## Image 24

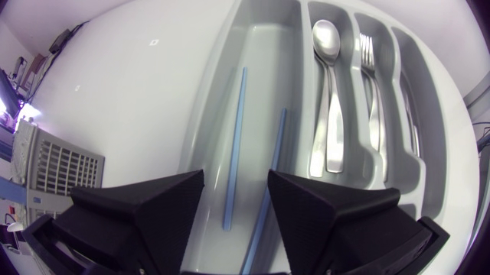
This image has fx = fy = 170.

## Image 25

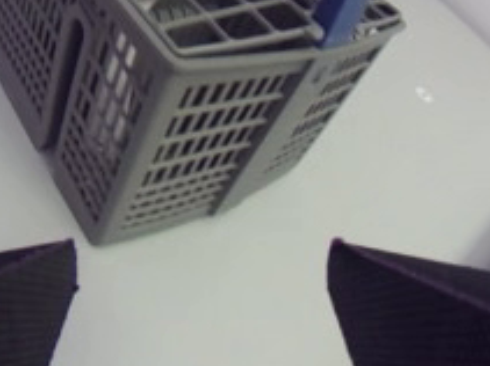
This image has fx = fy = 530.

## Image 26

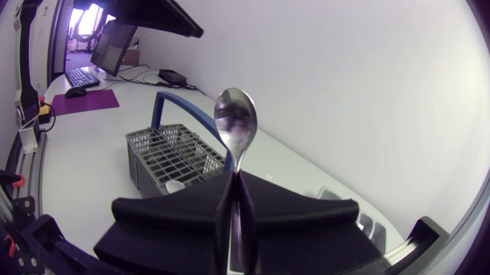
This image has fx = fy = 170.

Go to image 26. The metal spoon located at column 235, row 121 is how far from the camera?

106 millimetres

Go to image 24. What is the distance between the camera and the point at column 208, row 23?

254 millimetres

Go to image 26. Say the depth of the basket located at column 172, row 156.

296 millimetres

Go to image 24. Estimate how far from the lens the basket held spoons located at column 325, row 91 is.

170 millimetres

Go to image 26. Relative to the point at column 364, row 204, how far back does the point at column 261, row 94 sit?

328 millimetres

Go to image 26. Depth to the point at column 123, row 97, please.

706 millimetres

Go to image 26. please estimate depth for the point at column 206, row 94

1088 millimetres

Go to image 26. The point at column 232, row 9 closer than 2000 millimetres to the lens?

yes

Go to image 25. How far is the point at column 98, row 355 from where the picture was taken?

206 millimetres

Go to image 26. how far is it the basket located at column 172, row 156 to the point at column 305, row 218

292 millimetres

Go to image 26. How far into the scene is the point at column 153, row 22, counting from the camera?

156 millimetres

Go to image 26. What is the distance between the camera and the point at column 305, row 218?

38 millimetres

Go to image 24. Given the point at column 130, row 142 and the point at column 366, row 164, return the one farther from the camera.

the point at column 130, row 142

